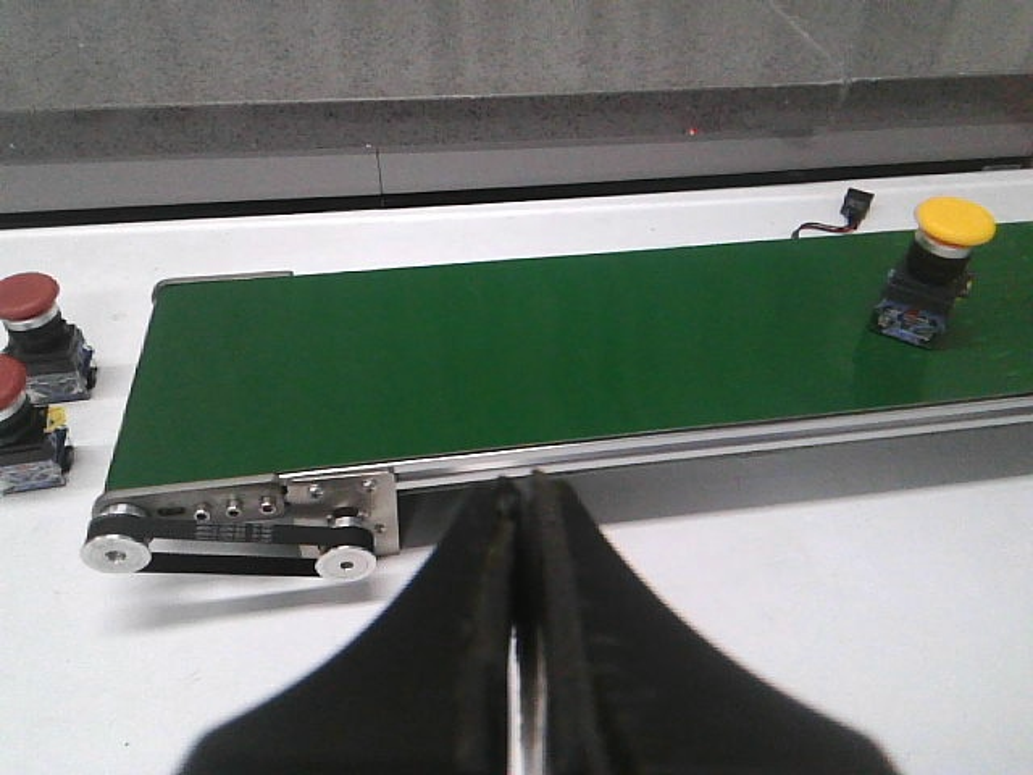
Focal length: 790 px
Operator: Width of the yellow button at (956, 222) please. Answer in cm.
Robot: 3.9 cm
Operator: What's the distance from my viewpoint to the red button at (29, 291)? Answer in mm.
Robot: 441 mm
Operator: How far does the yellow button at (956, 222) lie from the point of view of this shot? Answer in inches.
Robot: 16.1 in
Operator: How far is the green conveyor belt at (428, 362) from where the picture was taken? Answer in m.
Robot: 0.418 m
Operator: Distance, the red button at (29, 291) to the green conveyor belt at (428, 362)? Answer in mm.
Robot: 227 mm
